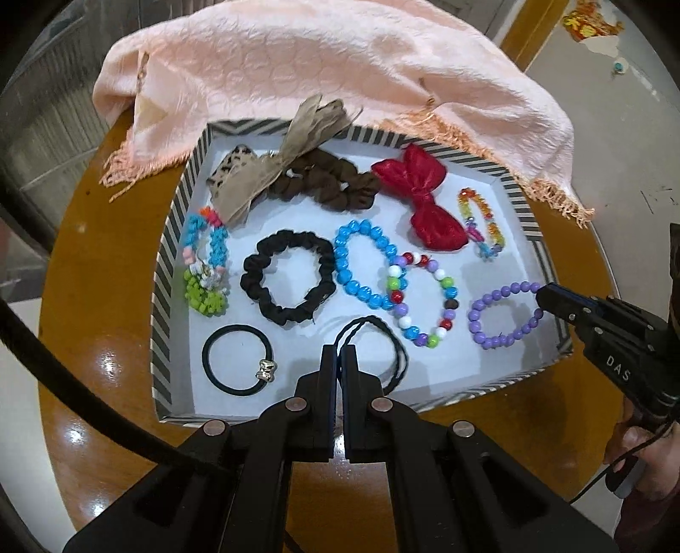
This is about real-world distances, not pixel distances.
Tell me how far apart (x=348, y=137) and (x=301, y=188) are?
0.076 metres

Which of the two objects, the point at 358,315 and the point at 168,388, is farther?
the point at 358,315

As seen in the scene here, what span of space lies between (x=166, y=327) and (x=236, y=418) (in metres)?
0.067

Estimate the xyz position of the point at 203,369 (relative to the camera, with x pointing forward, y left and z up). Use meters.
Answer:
(0.140, 0.085, -0.052)

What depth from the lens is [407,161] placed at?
0.708ft

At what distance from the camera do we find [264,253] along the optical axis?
164 millimetres

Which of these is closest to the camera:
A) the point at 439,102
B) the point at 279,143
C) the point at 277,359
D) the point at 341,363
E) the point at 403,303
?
the point at 341,363

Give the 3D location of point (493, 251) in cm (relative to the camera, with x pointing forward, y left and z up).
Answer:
(21.5, -14.5, 3.2)

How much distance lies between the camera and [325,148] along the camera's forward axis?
0.221 m

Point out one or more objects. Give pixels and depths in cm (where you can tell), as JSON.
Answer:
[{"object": "multicoloured bead bracelet", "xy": [422, 297]}, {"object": "black hair tie", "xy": [237, 359]}, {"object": "pink cloth", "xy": [323, 72], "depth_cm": 22.3}, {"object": "striped tray", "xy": [163, 272], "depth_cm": 12.7}, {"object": "purple bead bracelet", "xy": [503, 314]}]

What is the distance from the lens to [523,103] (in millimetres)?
218

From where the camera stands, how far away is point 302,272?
0.586 ft

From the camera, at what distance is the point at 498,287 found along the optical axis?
0.215 m

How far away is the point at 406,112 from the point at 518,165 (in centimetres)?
18.9

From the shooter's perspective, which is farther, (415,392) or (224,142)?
(224,142)

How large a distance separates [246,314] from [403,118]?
0.304 meters

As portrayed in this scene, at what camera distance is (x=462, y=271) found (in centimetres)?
21.1

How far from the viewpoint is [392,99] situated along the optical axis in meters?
0.271
